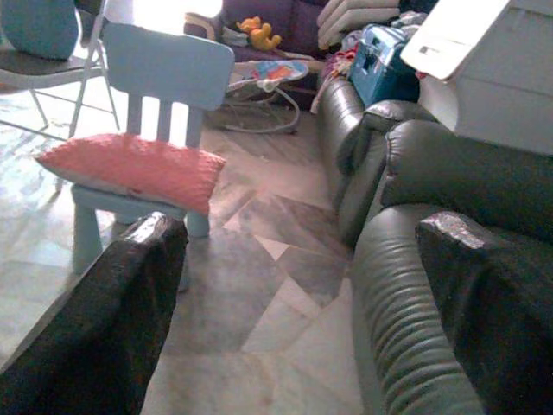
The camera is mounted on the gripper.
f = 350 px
Say the depth of the surface at (169,133). A rough figure will do.
Answer:
1035 mm
does the surface at (289,268) sit closer to the lens than the pillow at (130,169) does
Answer yes or no.
Answer:
no
Work out how far the surface at (289,268) is from the pillow at (130,169). A rough figure will do.
Answer:
592 mm
What is the depth value of the surface at (120,42)? A rough figure will do.
Answer:
942 mm
Find the depth of the surface at (346,170). A rough figure will do.
Answer:
1257 mm
